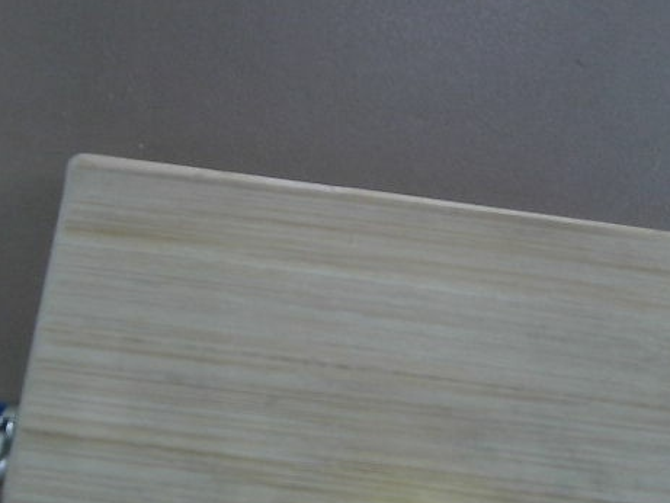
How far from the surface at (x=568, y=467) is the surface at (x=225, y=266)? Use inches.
I'd say 3.7 inches.
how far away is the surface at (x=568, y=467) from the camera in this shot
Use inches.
Looks like 6.2 inches.
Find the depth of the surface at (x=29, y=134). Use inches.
That's 7.1 inches.
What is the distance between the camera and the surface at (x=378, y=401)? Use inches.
The depth is 6.2 inches.
